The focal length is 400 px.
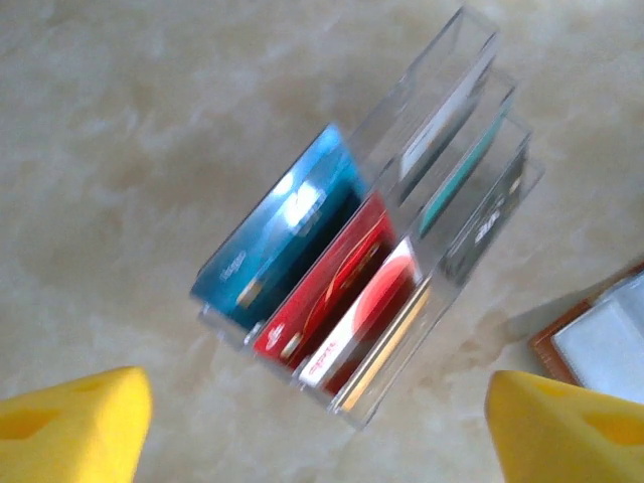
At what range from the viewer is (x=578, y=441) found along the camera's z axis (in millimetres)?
63

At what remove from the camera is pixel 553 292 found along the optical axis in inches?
10.50

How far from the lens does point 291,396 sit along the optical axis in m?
0.25

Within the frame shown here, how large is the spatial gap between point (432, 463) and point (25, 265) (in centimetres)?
29.4

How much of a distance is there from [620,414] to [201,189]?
25.7 cm

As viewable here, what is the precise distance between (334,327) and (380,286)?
0.111 ft

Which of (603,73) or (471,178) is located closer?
(471,178)

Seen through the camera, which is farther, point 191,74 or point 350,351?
point 191,74

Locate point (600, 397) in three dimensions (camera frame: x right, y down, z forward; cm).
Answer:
(5.4, 2.9, 7.5)

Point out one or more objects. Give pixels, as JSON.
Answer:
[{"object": "clear rack", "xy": [442, 151]}]

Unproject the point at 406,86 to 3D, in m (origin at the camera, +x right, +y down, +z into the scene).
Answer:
(0.046, -0.080, 0.199)

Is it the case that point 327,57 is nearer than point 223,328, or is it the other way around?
point 223,328

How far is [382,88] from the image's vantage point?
299mm

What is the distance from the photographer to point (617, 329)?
0.823 ft

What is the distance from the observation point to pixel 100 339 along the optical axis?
10.00 inches

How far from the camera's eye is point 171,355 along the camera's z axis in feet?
0.83

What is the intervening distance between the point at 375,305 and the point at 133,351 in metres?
0.16

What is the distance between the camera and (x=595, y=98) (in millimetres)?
301
